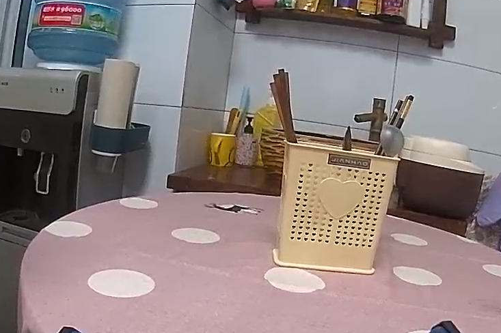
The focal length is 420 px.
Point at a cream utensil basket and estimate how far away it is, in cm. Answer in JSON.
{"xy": [333, 201], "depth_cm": 51.1}
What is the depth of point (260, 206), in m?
0.860
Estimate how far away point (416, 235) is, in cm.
77.8
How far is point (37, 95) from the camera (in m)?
0.900
